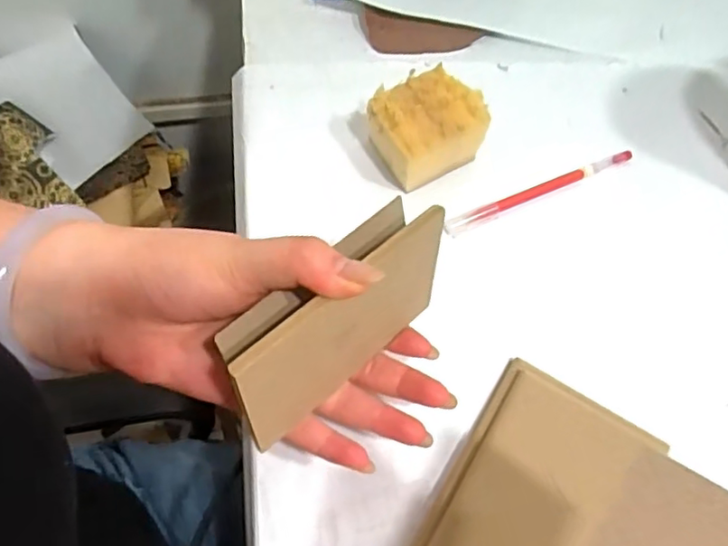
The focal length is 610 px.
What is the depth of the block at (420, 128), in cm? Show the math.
Opposite edges: (375, 148), (483, 94)
Physical size across the view ≈ 8.2 cm
Apparent size = √((483 − 375)² + (148 − 94)²) = 121 px
Distance = focal length × physical size / apparent size = 610 × 8.2 / 121 = 41.3 cm
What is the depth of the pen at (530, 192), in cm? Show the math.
Opposite edges: (445, 229), (631, 151)
Physical size across the view ≈ 13.6 cm
Apparent size = √((631 − 445)² + (229 − 151)²) = 202 px
Distance = focal length × physical size / apparent size = 610 × 13.6 / 202 = 41.1 cm
